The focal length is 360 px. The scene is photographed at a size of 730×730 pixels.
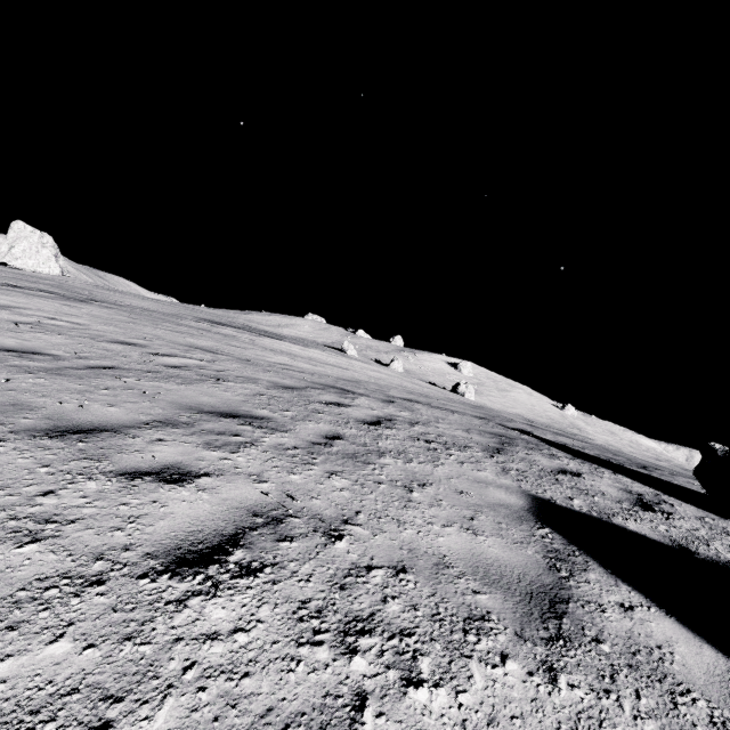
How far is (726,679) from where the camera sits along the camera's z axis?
84.1 inches

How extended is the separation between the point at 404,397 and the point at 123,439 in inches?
314

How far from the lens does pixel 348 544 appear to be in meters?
2.60

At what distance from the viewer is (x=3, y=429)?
10.2 ft

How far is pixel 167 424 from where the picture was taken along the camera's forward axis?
4.03 meters

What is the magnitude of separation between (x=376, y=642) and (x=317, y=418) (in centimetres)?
399

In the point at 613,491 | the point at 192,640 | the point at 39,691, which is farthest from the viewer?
the point at 613,491

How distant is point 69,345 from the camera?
704 centimetres

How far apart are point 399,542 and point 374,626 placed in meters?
0.86

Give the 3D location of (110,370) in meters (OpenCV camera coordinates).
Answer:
(-4.14, 0.08, 5.92)

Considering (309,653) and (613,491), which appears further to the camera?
(613,491)

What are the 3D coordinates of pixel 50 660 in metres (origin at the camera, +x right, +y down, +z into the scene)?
(-1.27, 1.19, 1.47)

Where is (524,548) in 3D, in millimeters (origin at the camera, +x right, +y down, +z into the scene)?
(1367, 1573, 3137)

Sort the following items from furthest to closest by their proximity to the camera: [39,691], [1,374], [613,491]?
[613,491], [1,374], [39,691]

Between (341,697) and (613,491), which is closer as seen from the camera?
(341,697)

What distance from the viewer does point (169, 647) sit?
1.62 meters

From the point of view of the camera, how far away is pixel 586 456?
8250mm

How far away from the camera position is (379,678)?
168 centimetres

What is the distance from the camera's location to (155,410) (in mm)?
4402

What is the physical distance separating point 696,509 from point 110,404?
8.54 metres

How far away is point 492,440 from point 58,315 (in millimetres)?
11392

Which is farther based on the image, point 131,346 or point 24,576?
point 131,346

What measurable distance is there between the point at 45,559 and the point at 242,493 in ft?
4.09
